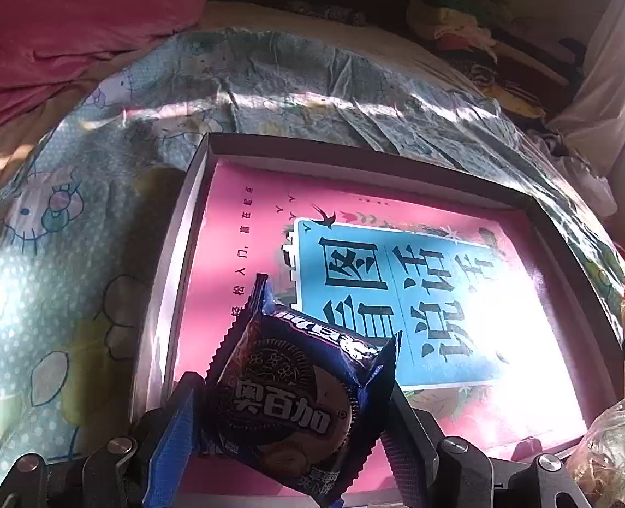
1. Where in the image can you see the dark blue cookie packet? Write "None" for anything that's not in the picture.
(298, 393)
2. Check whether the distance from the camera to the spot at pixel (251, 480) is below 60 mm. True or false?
false
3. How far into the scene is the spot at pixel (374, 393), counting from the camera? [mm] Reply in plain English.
In this image, the depth of the spot at pixel (374, 393) is roughly 95 mm.
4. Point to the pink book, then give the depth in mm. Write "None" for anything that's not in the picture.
(462, 311), 194 mm
